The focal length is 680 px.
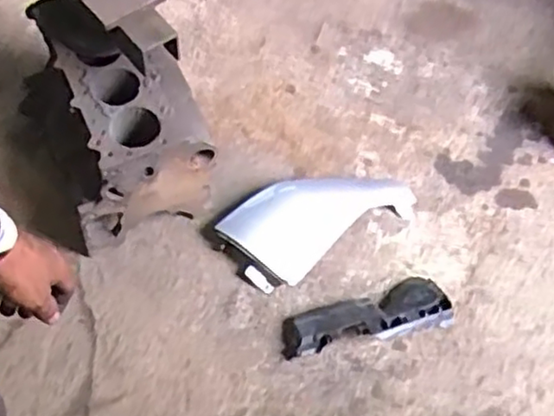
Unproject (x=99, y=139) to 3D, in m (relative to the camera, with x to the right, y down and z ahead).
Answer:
(-0.328, -0.127, 1.240)

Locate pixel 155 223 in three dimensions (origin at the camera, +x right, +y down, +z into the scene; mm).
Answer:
(-270, 34, 1491)

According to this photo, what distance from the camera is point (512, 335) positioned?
1.46 meters

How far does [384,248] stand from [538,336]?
359 millimetres

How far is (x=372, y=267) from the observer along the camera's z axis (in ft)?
4.93

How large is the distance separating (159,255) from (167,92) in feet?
1.19

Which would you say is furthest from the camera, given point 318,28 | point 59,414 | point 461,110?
point 318,28

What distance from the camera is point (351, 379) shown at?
1.38 meters

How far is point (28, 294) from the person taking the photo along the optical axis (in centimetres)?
59.4

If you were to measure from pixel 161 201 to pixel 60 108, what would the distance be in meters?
0.44

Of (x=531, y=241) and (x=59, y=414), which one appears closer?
(x=59, y=414)

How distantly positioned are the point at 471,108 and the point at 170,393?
3.261ft

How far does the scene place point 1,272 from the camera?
0.56 m

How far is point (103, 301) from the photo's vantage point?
4.723 ft

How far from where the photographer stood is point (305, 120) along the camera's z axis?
1693mm

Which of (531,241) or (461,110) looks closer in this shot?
(531,241)

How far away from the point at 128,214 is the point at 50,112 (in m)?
0.43

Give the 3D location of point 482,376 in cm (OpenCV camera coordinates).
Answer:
(41.5, 34.2, 142.3)

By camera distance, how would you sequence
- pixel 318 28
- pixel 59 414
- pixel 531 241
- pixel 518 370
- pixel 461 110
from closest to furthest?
pixel 59 414 → pixel 518 370 → pixel 531 241 → pixel 461 110 → pixel 318 28

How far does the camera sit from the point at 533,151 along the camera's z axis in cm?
170.5

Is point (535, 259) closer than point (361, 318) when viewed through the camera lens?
No

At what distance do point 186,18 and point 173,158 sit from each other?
707 mm

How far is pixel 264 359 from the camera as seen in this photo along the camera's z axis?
1385 millimetres
